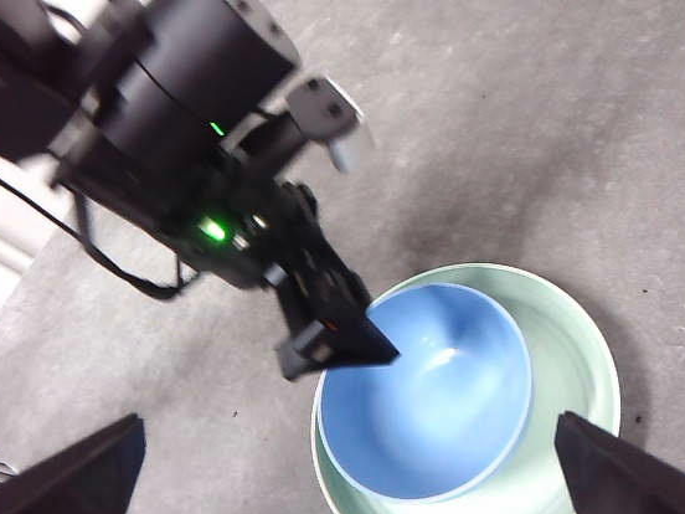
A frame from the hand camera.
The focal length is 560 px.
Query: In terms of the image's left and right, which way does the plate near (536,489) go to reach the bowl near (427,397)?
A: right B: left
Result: B
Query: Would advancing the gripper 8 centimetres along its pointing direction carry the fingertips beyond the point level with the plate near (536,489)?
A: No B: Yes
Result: A
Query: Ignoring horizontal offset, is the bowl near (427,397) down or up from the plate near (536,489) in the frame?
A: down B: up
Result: B
